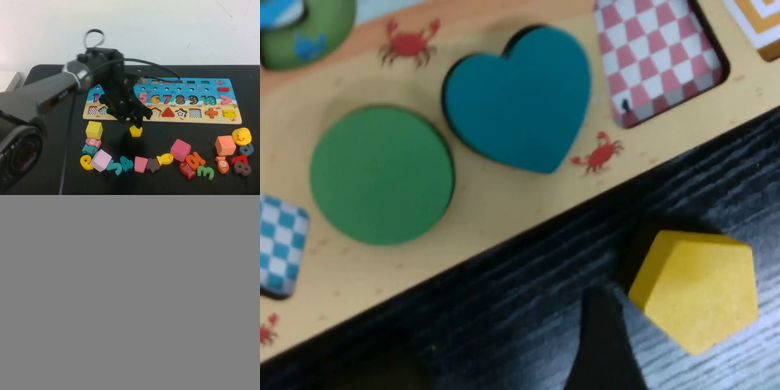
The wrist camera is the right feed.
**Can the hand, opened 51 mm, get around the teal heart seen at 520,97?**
Yes

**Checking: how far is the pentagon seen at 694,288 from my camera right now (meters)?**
The camera is 0.144 m from the pentagon seen at 694,288.

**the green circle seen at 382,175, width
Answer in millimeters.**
That'd be about 35 mm.

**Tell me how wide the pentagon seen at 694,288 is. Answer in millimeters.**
Around 38 mm, I'd say.

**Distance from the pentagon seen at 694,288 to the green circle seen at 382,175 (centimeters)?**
Looks like 9.3 cm.

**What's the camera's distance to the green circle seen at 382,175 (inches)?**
Estimated at 4.8 in.

